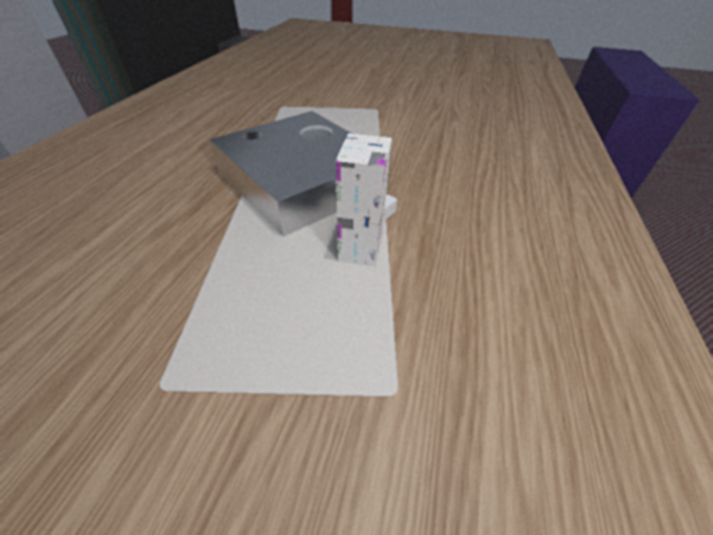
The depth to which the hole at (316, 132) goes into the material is 0.5 centimetres.
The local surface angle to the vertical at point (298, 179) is 90 deg.
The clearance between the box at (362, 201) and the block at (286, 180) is 4.1 centimetres.
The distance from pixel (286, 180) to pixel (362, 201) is 13.5 centimetres.
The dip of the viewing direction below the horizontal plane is 45 deg.
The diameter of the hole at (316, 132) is 5.0 centimetres.
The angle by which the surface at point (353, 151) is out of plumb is 90 deg.
